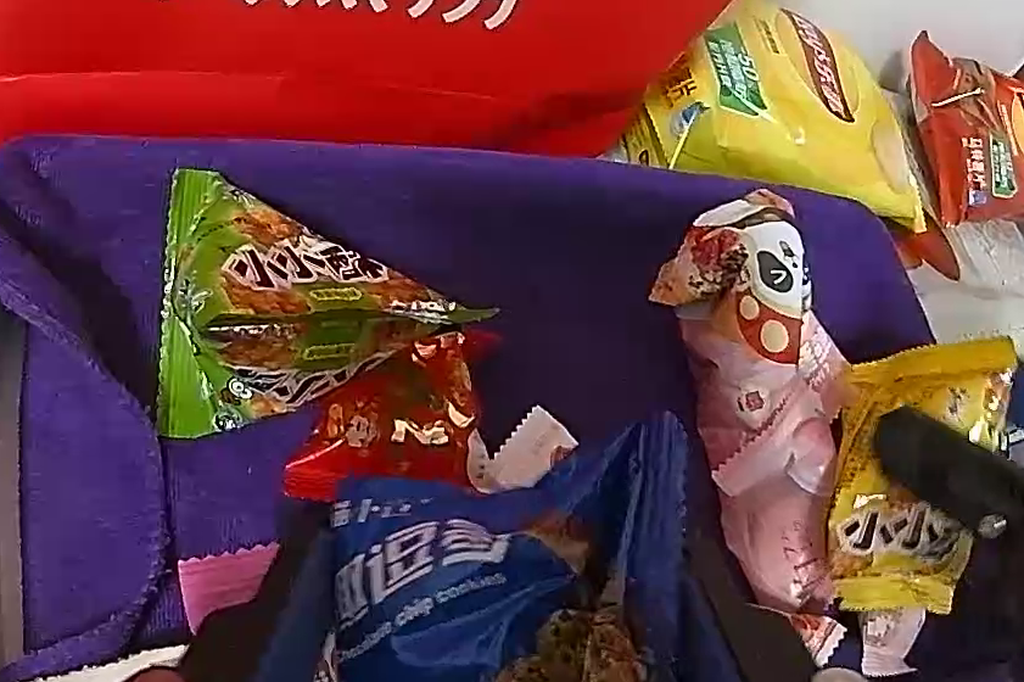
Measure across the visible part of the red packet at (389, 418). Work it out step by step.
Physical size ≈ 4.1 cm
Opposite edges: (314, 427), (475, 408)
Size in pixels = √((475 − 314)² + (427 − 408)²) = 162 px
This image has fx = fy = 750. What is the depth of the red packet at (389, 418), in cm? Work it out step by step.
Depth = focal length × physical size ÷ size in pixels = 750 × 4.1 ÷ 162 = 19.0 cm
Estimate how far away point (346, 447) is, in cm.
18.0
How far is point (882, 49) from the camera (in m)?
0.427
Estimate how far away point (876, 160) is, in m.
0.324
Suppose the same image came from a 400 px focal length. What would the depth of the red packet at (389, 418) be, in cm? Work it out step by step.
Depth = focal length × physical size ÷ size in pixels = 400 × 4.1 ÷ 162 = 10.1 cm
